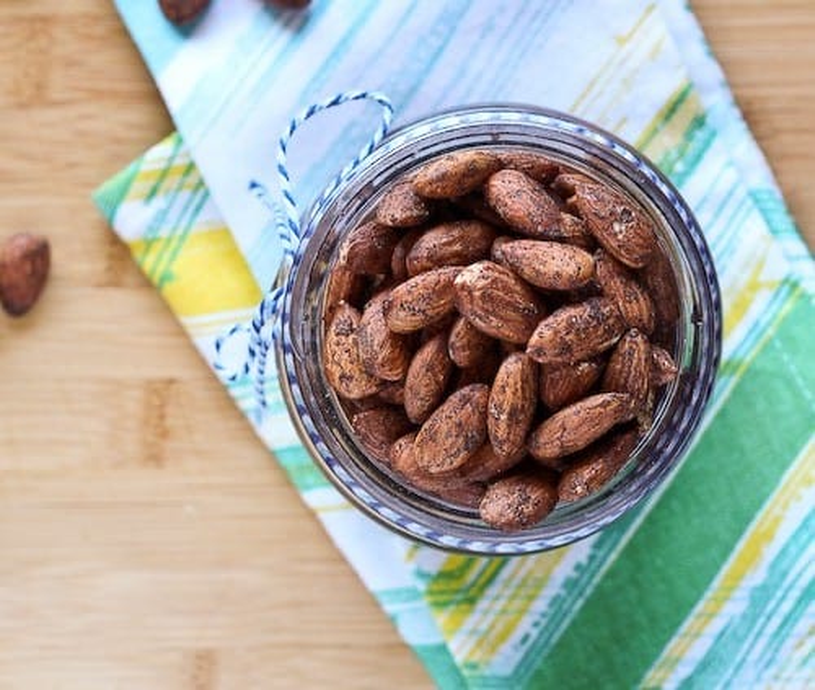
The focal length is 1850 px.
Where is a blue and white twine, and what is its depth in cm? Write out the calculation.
Pixel: (287, 242)
Edges: (235, 379), (349, 92)
Span in the image = sqrt((349 - 235)^2 + (379 - 92)^2) = 309 px
True span: about 6.9 cm
Distance from the camera = focal length * true span / span in the image = 1850 * 6.9 / 309 = 41.3 cm
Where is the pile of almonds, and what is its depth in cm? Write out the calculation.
Pixel: (499, 331)
Edges: (499, 149), (502, 527)
Span in the image = sqrt((502 - 499)^2 + (527 - 149)^2) = 378 px
True span: about 7.6 cm
Distance from the camera = focal length * true span / span in the image = 1850 * 7.6 / 378 = 37.2 cm
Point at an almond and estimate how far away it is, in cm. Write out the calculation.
Pixel: (512, 405)
Edges: (504, 455), (520, 353)
Span in the image = sqrt((520 - 504)^2 + (455 - 353)^2) = 103 px
True span: about 2.0 cm
Distance from the camera = focal length * true span / span in the image = 1850 * 2.0 / 103 = 35.9 cm
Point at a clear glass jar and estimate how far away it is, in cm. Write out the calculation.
Pixel: (365, 196)
Edges: (323, 470), (669, 183)
Span in the image = sqrt((669 - 323)^2 + (470 - 183)^2) = 450 px
True span: about 9.5 cm
Distance from the camera = focal length * true span / span in the image = 1850 * 9.5 / 450 = 39.1 cm
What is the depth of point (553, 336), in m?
0.357
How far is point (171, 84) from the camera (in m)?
0.445
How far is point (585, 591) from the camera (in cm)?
44.6
